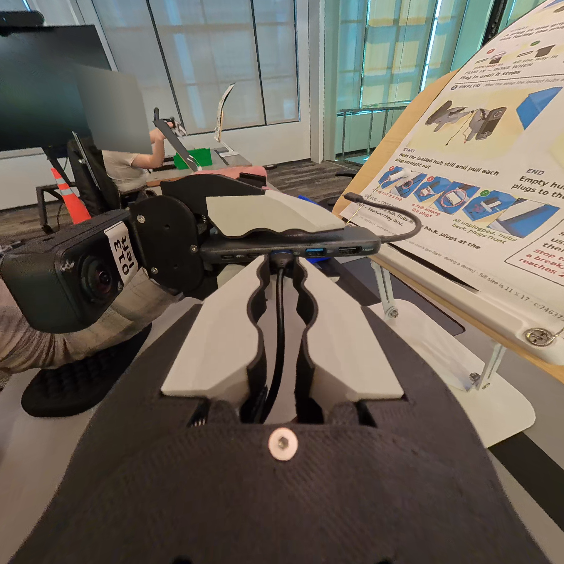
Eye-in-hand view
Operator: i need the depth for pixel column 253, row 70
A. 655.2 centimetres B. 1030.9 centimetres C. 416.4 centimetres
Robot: C
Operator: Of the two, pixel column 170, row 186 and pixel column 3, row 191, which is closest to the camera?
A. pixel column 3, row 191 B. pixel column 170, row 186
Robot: B
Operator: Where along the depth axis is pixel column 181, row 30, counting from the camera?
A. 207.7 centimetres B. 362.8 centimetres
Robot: B
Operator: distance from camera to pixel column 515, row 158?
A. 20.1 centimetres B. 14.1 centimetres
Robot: A
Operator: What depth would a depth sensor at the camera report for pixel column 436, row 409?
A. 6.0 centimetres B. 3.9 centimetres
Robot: A
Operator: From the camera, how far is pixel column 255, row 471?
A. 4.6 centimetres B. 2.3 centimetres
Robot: A
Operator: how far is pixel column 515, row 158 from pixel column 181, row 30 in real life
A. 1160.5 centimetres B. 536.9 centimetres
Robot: B
